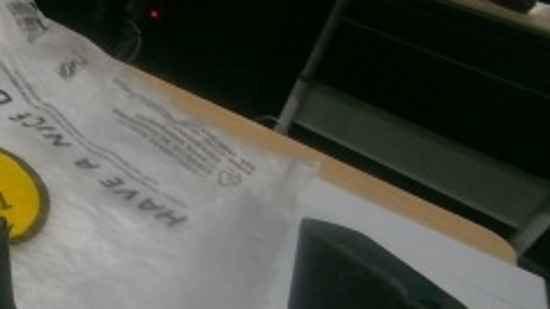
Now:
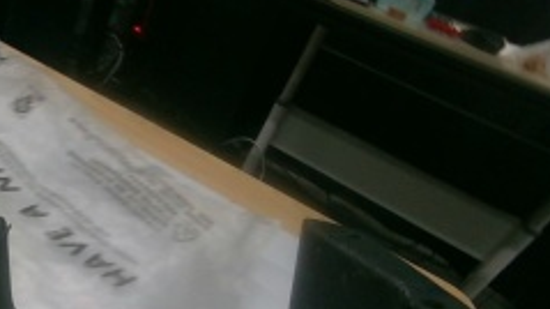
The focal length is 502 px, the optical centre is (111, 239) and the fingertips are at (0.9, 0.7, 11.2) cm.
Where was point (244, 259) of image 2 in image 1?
[288, 194]
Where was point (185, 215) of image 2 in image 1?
[228, 162]
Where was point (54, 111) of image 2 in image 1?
[97, 74]
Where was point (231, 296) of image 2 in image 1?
[279, 223]
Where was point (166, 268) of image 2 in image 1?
[214, 209]
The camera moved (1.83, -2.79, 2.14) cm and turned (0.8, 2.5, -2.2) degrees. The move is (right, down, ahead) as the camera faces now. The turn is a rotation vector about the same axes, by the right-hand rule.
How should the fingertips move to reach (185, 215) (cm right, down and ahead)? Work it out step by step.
In image 1: (228, 162)
Lens distortion: small
With the camera's turn undone = (228, 162) rotated by (-0.8, -2.5, 2.2) degrees = (208, 174)
Disparity in y = 174 - 215 = -41 px
Pixels from centre = 174 - 239 = -65 px
Depth = (focal length * move down - pixels from centre * move ahead) / disparity = (502 * (-2.79) - (-65) * 2.14) / (-41) = (-1400.58 - (-139.1)) / (-41) = -1261.48 / (-41) = 30.8 cm
Right of the camera = (x - centre x) * depth / focal length = (185 - 111) * 30.8 / 502 = 4.5 cm
Down from the camera = (y - centre y) * depth / focal length = (215 - 239) * 30.8 / 502 = -1.5 cm
From the fingertips = (right, down, depth) - fingertips = (4.5, -1.5, 30.8) - (0.9, 0.7, 11.2) = (3.6, -2.2, 19.6) cm
Would closing now pinch that exact spot? no
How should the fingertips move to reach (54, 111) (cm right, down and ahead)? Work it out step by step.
In image 1: (97, 74)
Lens distortion: small
With the camera's turn undone = (97, 74) rotated by (-0.8, -2.5, 2.2) degrees = (81, 81)
Disparity in y = 81 - 111 = -30 px
Pixels from centre = 81 - 239 = -158 px
Depth = (focal length * move down - pixels from centre * move ahead) / disparity = (502 * (-2.79) - (-158) * 2.14) / (-30) = (-1400.58 - (-338.12)) / (-30) = -1062.46 / (-30) = 35.4 cm
Right of the camera = (x - centre x) * depth / focal length = (54 - 111) * 35.4 / 502 = -4.0 cm
Down from the camera = (y - centre y) * depth / focal length = (111 - 239) * 35.4 / 502 = -9.0 cm
From the fingertips = (right, down, depth) - fingertips = (-4.0, -9.0, 35.4) - (0.9, 0.7, 11.2) = (-4.9, -9.7, 24.2) cm
Would closing now pinch that exact spot? no
